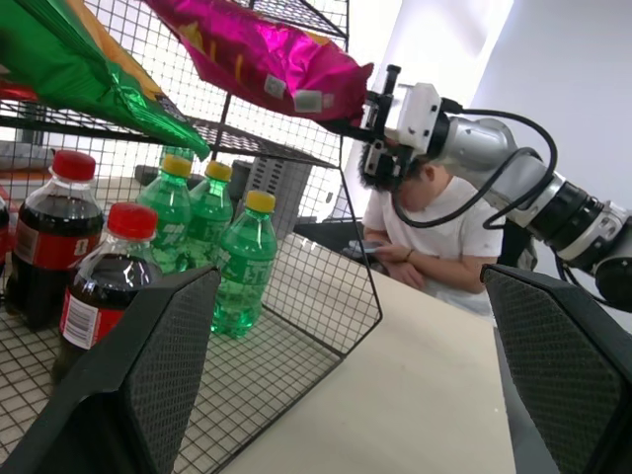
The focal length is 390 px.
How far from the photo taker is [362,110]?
0.344 metres

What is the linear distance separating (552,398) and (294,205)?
24.70 inches

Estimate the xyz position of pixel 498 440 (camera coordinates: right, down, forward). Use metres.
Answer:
(0.192, 0.215, 0.403)

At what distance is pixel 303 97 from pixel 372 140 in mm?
94

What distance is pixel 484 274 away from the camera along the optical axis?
11.0cm

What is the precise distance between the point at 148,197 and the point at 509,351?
0.364 m

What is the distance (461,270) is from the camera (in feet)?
3.563

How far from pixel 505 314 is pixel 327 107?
0.844 feet

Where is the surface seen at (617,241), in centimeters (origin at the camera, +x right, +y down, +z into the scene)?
(27.5, 0.4, 34.8)

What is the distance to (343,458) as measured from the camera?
32.0 cm

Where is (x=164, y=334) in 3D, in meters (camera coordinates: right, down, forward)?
(-0.027, 0.017, 0.068)

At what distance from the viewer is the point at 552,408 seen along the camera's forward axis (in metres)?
0.074

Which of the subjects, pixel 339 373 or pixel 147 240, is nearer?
pixel 147 240

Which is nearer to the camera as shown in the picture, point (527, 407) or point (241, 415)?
point (527, 407)

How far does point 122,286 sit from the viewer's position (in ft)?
0.849

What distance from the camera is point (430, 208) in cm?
111.4

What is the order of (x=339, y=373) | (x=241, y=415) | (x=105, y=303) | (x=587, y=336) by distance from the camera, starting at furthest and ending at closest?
(x=339, y=373) → (x=241, y=415) → (x=105, y=303) → (x=587, y=336)

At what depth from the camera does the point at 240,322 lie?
0.423m

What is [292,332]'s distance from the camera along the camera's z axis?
48.1 centimetres

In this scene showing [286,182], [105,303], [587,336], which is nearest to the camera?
[587,336]

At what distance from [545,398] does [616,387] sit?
20 millimetres

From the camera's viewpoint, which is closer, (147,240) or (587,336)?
(587,336)

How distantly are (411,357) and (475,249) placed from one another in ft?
2.133
